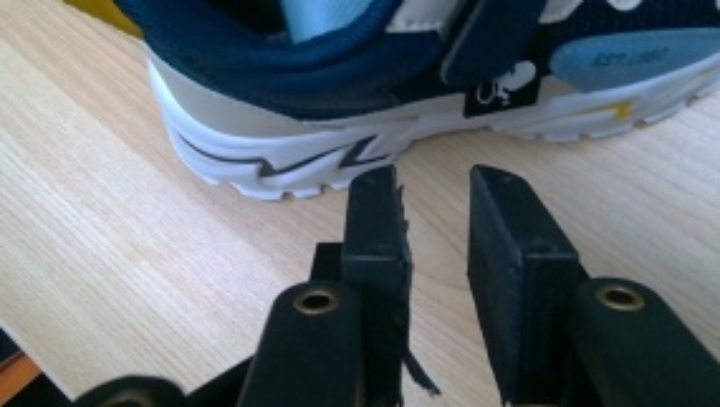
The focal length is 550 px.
Along the camera's viewing axis, the surface at x=440, y=223 is 7.4 inches out.
In camera coordinates, the surface at x=157, y=112 has a depth of 8.6 inches.
As the crow flies, the surface at x=559, y=312 to the surface at x=440, y=223 is 4.5 inches.
From where the picture was taken, the surface at x=188, y=104 is about 6.3 inches away.
Of the surface at x=352, y=6 and the surface at x=97, y=274, the one farther from the camera is the surface at x=97, y=274.
In this image, the depth of the surface at x=559, y=312 is roughly 2.9 inches.
The distance from the camera to the surface at x=130, y=365 is 8.0 inches.
The segment joining the surface at x=97, y=274 and the surface at x=130, y=365 has a length of 1.4 inches.
